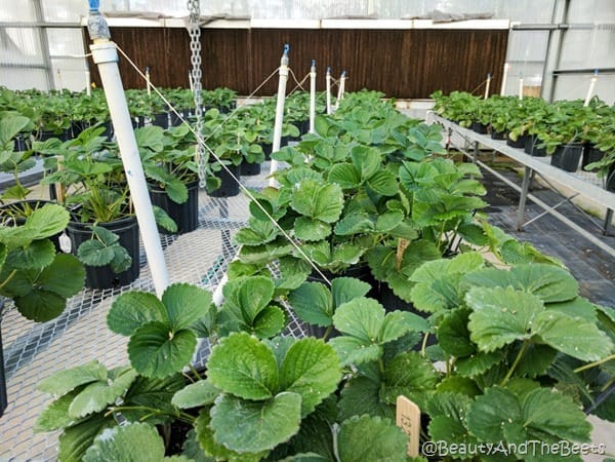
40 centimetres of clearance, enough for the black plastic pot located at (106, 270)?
Yes
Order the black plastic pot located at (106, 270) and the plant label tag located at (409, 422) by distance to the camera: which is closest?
The plant label tag
